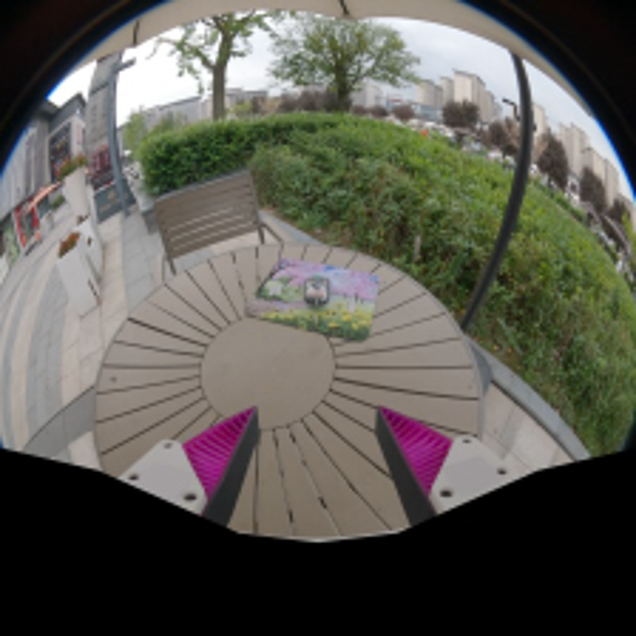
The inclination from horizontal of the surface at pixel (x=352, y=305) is 2 degrees.
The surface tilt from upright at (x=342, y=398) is 90 degrees.
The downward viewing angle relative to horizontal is 47 degrees.
